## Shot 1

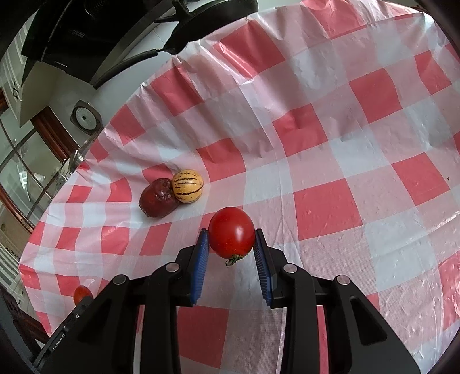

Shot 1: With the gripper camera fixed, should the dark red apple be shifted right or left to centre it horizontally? right
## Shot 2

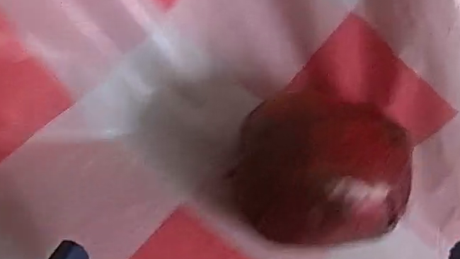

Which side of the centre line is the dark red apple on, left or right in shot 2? right
